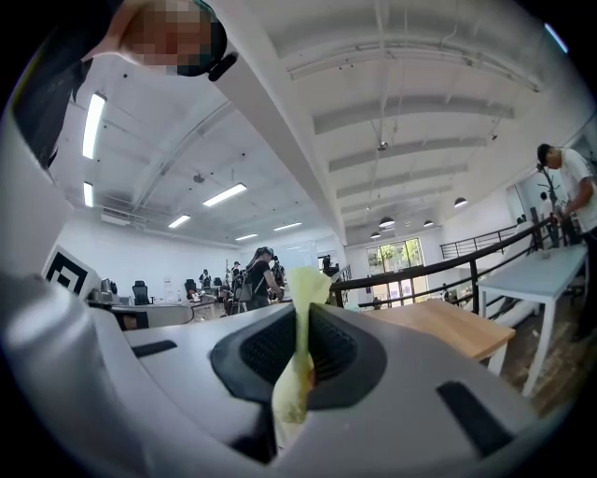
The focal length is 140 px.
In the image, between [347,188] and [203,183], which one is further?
[347,188]

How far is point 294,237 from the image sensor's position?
622.8 cm

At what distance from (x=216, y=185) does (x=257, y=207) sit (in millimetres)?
1952

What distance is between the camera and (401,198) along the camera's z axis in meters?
4.993

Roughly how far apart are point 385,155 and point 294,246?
4762mm

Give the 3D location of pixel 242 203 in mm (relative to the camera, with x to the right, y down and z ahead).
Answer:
(-2202, -1150, 4767)

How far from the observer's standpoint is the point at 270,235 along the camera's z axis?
250.88 inches

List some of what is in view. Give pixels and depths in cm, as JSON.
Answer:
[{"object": "cloth", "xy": [300, 345], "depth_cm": 9.3}]

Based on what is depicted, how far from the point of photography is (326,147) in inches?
113.91

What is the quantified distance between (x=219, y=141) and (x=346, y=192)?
404.1cm

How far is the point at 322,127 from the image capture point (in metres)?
2.142

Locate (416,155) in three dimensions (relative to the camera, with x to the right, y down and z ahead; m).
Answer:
(3.224, -2.294, 3.040)

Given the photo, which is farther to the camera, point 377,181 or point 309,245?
point 309,245

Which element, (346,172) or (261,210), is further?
(261,210)

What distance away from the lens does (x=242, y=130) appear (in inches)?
81.97

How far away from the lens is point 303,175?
1.429m

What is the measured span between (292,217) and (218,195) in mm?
3800

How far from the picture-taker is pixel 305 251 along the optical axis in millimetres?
6051
